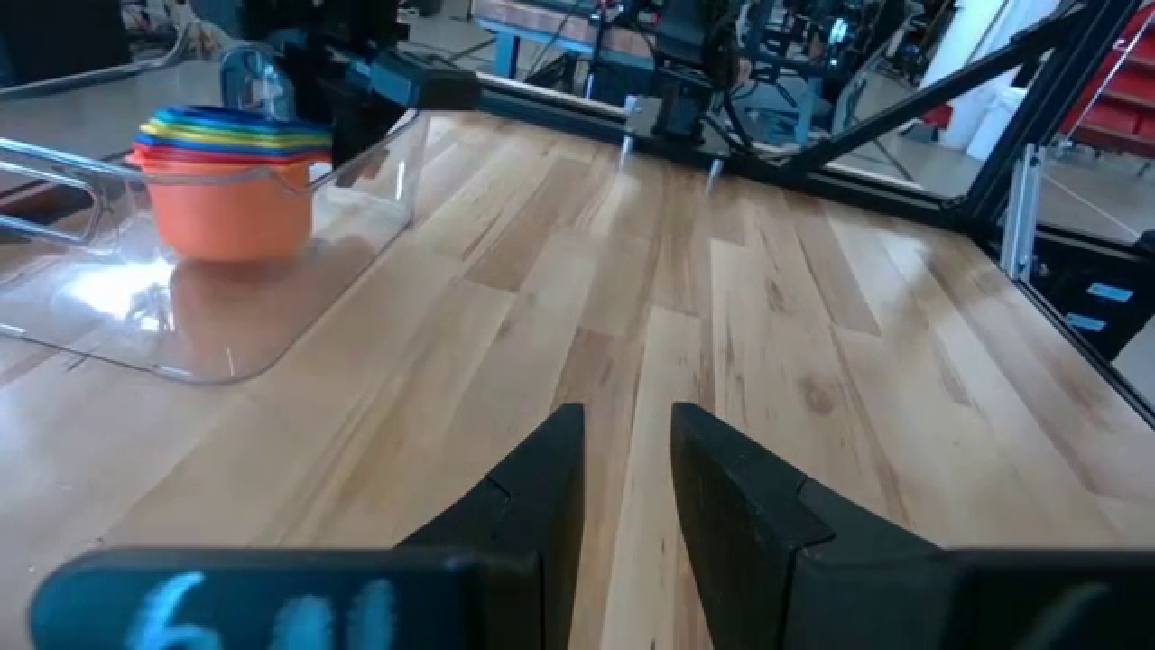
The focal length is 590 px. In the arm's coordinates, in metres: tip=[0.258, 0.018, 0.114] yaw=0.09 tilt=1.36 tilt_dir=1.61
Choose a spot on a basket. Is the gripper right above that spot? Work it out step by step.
Basket: pixel (109, 307)
Going straight down, the gripper lands: below the picture
Gap right in the picture ~ -0.235 m
Gap up in the picture ~ 0.176 m
Picture right, in the arm's axes = (cos(yaw), sin(yaw)) = (cos(0.09), sin(0.09)) = (0.996, 0.090)
Picture up, in the arm's axes = (-sin(yaw), cos(yaw)) = (-0.090, 0.996)
Move = gap right * picture right + gap up * picture up = -0.235 * (0.996, 0.090) + 0.176 * (-0.090, 0.996) = (-0.250, 0.154) m
New position = tip + move = (0.258, 0.018) + (-0.250, 0.154) = (0.008, 0.172) m
Distance to move = sqrt((-0.250)**2 + 0.154**2) = 0.294 m
Lined up (within 0.02 m)? 0.294 >= 0.02, so no
